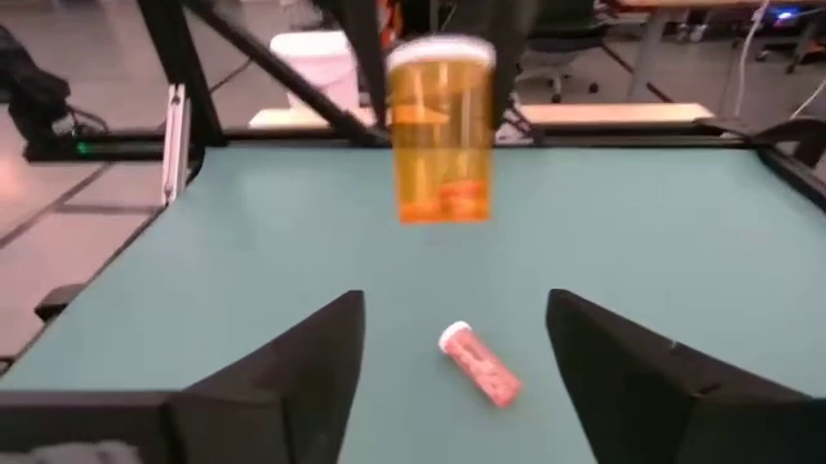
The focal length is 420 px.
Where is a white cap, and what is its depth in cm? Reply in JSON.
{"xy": [436, 47], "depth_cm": 14.9}
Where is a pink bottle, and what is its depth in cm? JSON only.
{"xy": [460, 343], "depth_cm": 30.0}
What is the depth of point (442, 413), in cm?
27.8
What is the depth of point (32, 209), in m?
2.118
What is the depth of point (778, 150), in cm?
51.4
